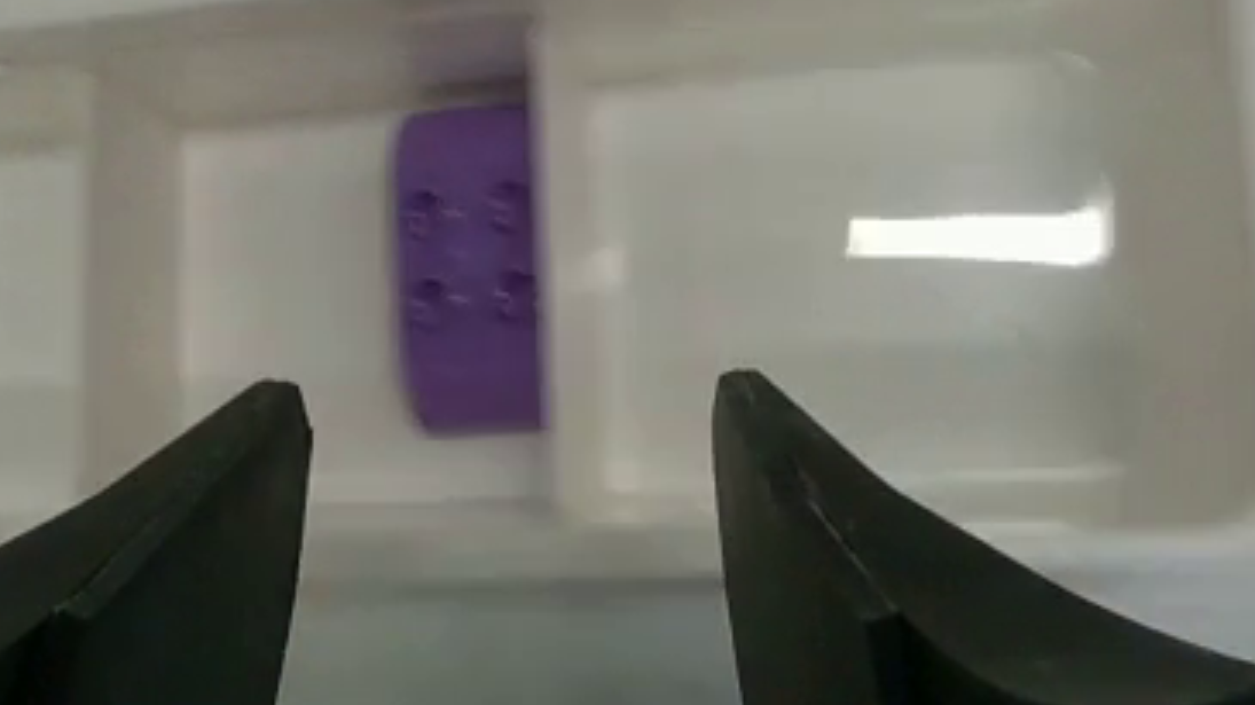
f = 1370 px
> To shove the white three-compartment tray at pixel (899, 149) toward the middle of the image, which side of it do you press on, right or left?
right
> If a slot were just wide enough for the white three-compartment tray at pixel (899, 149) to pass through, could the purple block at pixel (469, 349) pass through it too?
yes
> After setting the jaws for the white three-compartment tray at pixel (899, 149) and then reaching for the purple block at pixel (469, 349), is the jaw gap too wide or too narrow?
too wide
